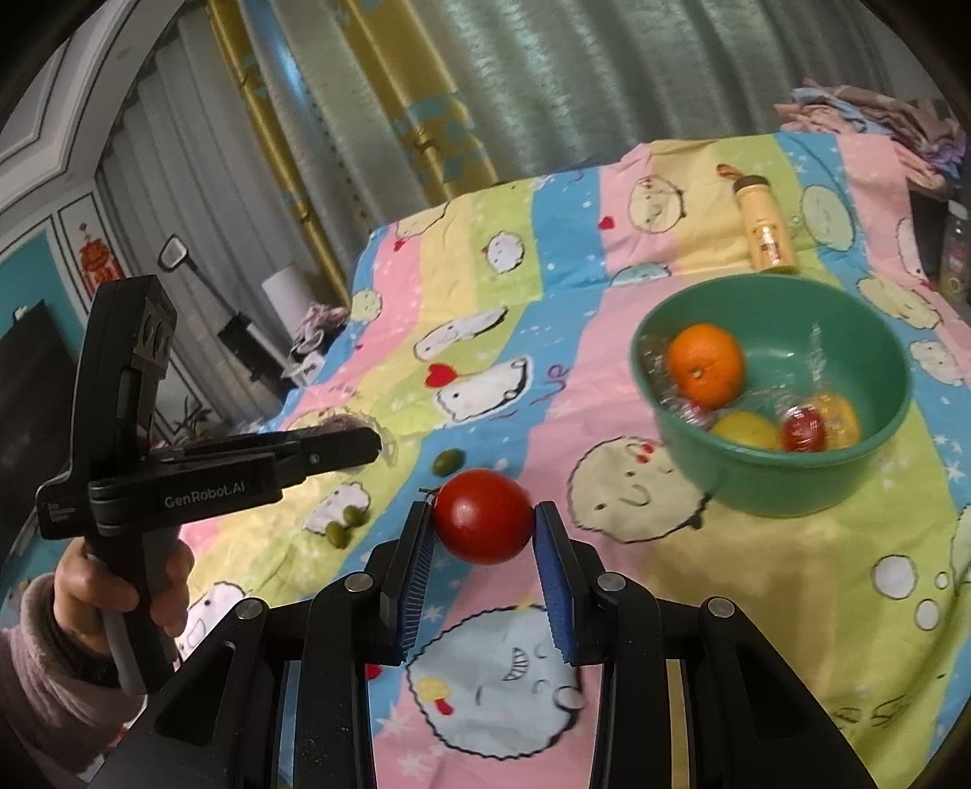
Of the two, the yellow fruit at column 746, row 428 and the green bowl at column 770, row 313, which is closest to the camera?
The yellow fruit
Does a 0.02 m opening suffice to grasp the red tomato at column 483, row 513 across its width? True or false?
False
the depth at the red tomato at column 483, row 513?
Around 0.111 m
